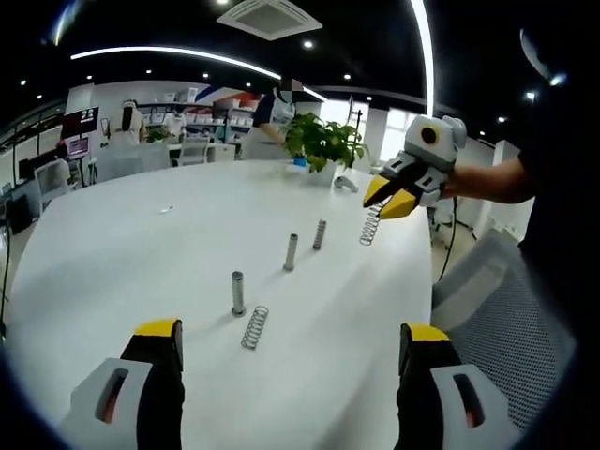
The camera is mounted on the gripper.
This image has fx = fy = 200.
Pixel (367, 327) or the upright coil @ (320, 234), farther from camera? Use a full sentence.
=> Given pixel (367, 327) and the upright coil @ (320, 234), the farther one from the lens is the upright coil @ (320, 234).
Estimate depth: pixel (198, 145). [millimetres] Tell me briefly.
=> From the lens, pixel (198, 145) is about 2382 mm away.
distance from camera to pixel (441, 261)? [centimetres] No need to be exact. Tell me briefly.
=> Pixel (441, 261) appears at a camera distance of 211 cm.
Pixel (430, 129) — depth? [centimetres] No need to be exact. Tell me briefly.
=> The distance between the lens and pixel (430, 129) is 19 cm.
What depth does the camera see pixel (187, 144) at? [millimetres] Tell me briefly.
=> The range from the camera to pixel (187, 144) is 2249 mm.
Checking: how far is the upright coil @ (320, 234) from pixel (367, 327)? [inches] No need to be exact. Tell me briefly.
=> From the upright coil @ (320, 234) to pixel (367, 327) it is 7 in.
